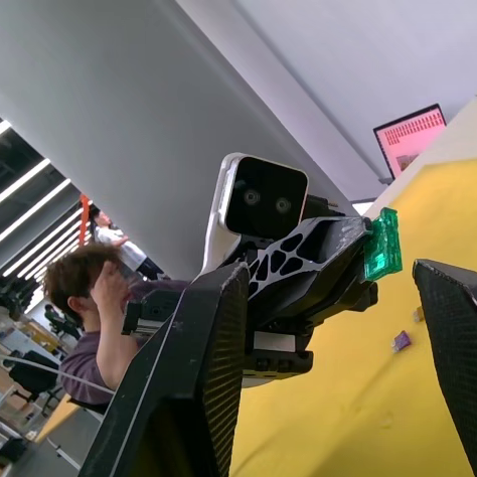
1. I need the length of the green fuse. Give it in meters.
0.018
